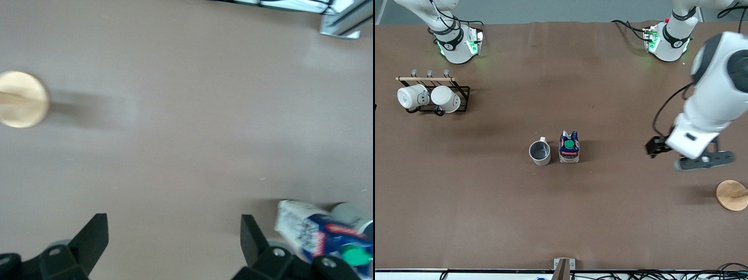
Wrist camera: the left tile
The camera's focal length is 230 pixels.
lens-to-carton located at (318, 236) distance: 37 cm
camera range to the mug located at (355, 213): 46 cm
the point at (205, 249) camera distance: 54 cm
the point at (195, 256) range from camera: 54 cm
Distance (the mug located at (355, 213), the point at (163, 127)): 44 cm
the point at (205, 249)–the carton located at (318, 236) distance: 26 cm
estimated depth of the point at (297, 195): 52 cm
